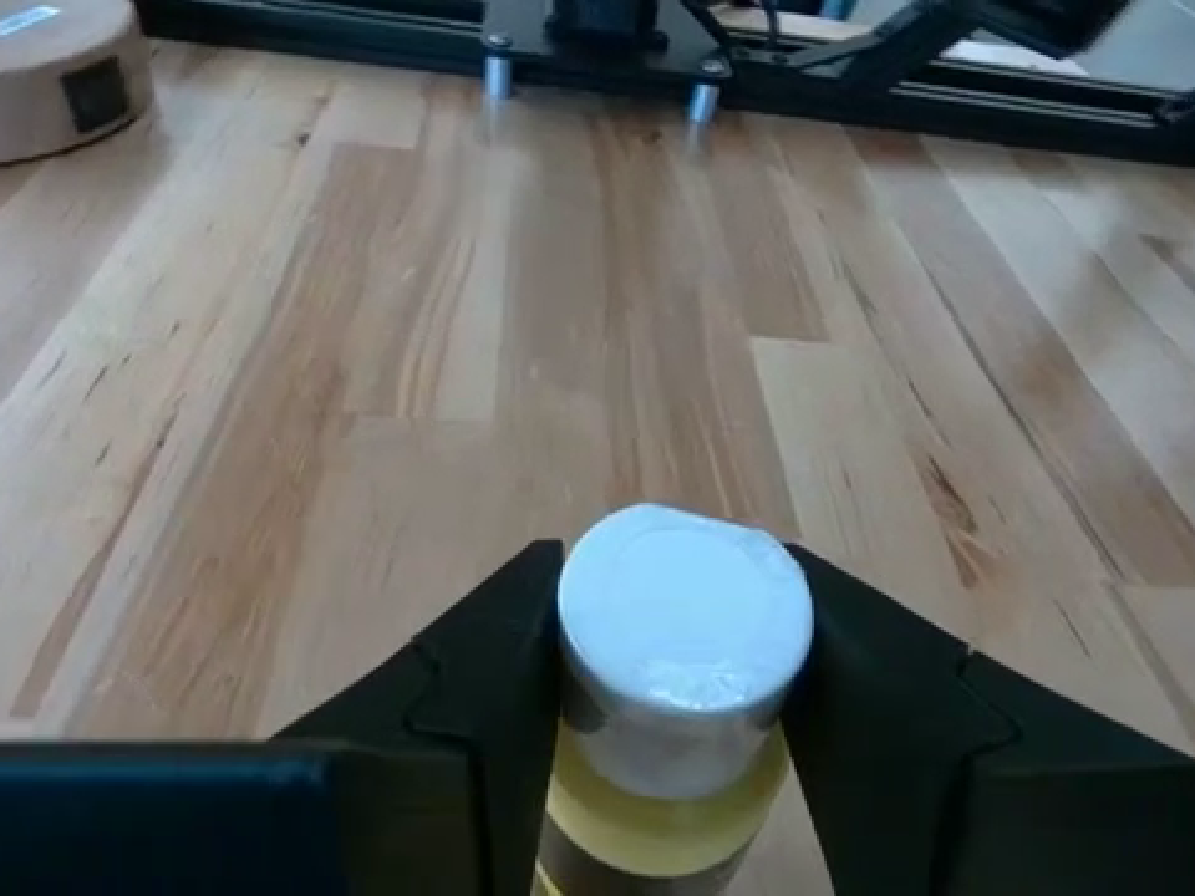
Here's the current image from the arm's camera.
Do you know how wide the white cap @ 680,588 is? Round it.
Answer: 1in
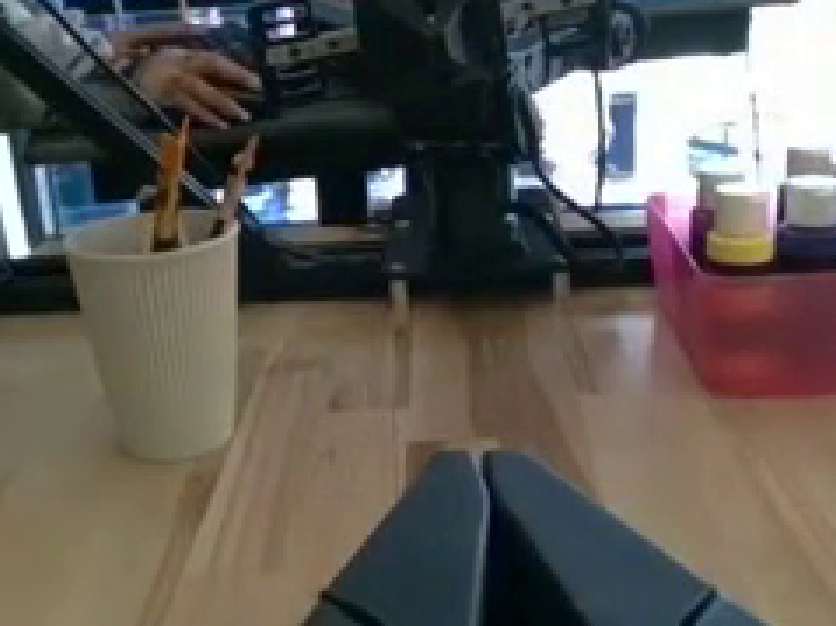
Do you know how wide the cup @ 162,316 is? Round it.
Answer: 3in
